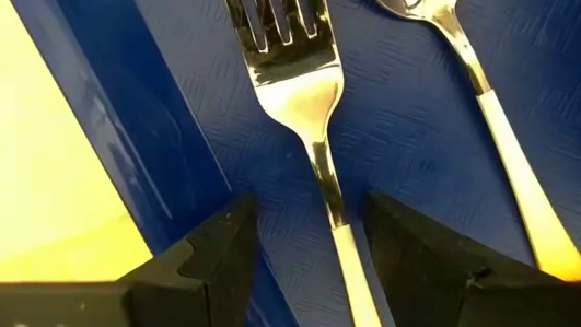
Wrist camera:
Suppose a robot labels objects in order along a horizontal pass, and the fork located at (299, 90) gets an earlier label than the spoon located at (452, 36). Did it start at the right or left? Format: JSON
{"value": "left"}
If you trim the photo inward from its right edge, which gets cut off first, the fork located at (299, 90) or the spoon located at (452, 36)? Format: JSON
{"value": "the spoon"}
